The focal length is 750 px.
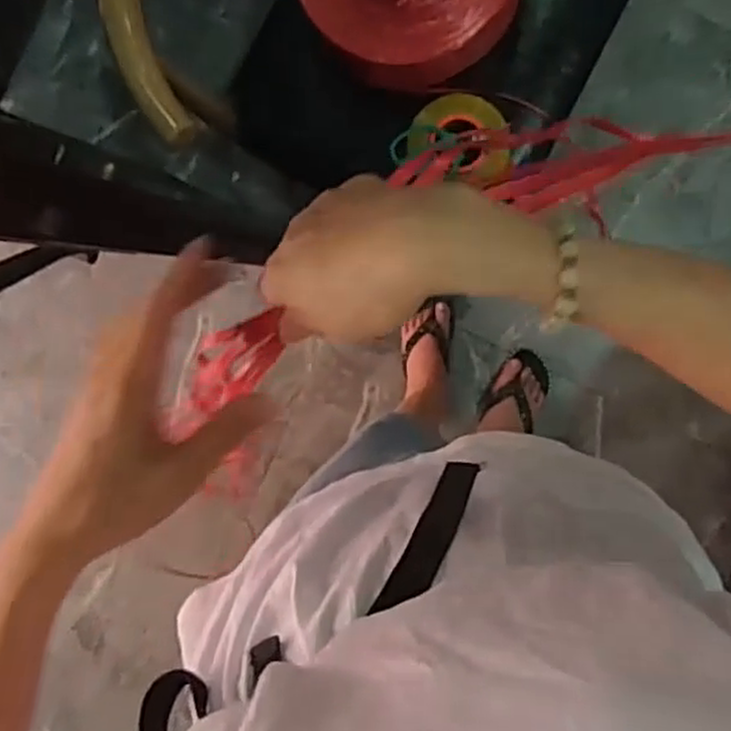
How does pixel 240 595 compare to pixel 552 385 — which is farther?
pixel 552 385

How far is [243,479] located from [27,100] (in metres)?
0.778

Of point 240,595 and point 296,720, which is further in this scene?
point 240,595

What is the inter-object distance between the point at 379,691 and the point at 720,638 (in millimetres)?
125

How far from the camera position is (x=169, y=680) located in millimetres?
503

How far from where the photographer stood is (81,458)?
0.348 metres

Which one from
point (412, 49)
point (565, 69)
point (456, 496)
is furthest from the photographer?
point (565, 69)

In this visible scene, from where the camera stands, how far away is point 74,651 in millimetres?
1469

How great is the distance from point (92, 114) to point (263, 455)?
2.301ft

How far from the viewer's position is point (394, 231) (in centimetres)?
28.8

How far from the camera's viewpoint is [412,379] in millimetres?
1291

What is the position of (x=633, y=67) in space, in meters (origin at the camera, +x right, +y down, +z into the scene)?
(0.487, -0.540, 1.266)

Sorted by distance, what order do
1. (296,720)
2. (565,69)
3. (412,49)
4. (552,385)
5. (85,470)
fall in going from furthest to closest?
(552,385), (565,69), (412,49), (85,470), (296,720)

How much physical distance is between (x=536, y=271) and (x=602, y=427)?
3.584 feet

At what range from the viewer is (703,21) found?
1.212 m

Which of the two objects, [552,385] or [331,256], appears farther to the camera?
[552,385]

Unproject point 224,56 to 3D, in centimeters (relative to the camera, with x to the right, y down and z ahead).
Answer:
(-27.0, -59.7, 139.9)

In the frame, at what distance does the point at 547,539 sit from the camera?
45.9 centimetres

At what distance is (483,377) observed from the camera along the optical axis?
4.390 feet

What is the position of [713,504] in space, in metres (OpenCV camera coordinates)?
(0.597, 0.234, 1.271)

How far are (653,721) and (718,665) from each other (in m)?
0.042

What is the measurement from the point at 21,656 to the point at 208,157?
3.548ft

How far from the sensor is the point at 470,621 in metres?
0.325
